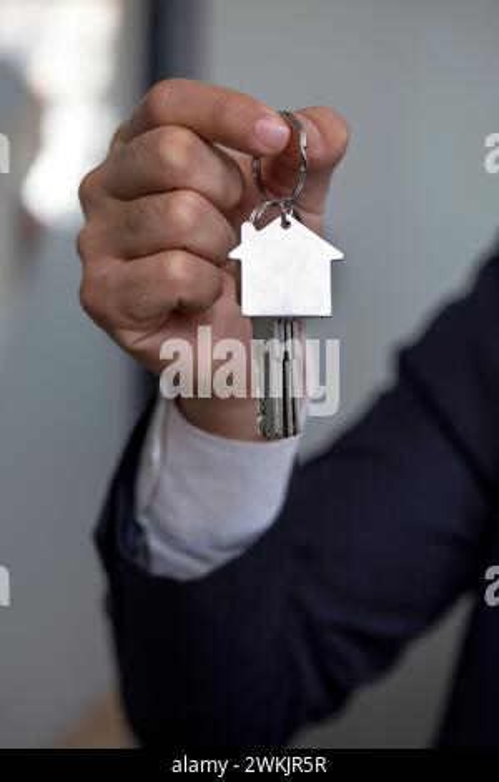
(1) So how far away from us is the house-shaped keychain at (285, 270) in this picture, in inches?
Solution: 20 inches
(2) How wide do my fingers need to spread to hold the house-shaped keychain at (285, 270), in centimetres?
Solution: 4 centimetres
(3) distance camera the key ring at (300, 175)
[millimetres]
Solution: 513 millimetres
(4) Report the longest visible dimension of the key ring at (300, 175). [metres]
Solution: 0.03 metres
